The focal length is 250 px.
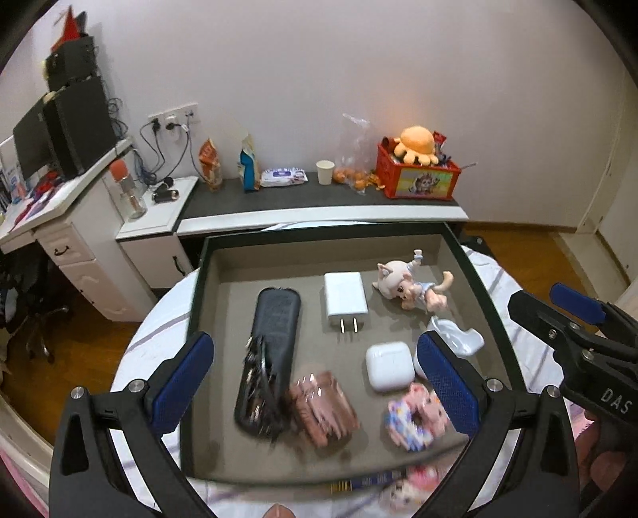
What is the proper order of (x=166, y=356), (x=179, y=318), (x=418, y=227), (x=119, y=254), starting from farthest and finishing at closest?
(x=119, y=254), (x=418, y=227), (x=179, y=318), (x=166, y=356)

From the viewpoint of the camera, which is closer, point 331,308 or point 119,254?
point 331,308

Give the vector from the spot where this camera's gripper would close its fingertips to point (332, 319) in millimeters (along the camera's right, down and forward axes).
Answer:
(19, 21, 102)

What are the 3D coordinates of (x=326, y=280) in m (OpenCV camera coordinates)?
(0.014, 0.019, 0.253)

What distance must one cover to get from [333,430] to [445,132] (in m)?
1.247

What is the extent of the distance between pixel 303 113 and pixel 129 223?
2.801 ft

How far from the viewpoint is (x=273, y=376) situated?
7.59 inches

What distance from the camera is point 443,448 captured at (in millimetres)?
152

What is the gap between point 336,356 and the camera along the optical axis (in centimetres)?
22.1

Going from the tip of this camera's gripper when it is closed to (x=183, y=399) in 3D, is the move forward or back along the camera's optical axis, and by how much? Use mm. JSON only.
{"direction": "back", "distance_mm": 56}

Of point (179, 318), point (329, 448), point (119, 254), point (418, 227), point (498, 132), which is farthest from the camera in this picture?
point (498, 132)

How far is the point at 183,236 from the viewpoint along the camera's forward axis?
0.828 metres

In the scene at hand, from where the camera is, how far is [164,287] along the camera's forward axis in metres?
1.033

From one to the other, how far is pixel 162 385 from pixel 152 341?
208 mm

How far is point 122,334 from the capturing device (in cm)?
93.5

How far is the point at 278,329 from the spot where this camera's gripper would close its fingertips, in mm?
105

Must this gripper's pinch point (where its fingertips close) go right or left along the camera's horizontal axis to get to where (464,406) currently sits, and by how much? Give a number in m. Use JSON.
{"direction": "right", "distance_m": 0.053}

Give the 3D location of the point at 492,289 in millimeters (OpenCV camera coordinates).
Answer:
(241, 36, 266)

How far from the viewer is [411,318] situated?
0.246 m

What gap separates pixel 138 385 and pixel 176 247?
91.6 centimetres

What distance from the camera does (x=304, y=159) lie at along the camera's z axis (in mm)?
1029

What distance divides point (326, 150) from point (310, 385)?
3.349 ft

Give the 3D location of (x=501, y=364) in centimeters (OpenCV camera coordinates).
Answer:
(17.9, 9.8, 16.8)

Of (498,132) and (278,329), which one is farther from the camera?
(498,132)

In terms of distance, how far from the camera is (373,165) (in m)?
1.051

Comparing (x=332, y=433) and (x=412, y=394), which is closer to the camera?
(x=332, y=433)

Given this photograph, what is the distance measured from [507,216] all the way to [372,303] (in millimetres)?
1790
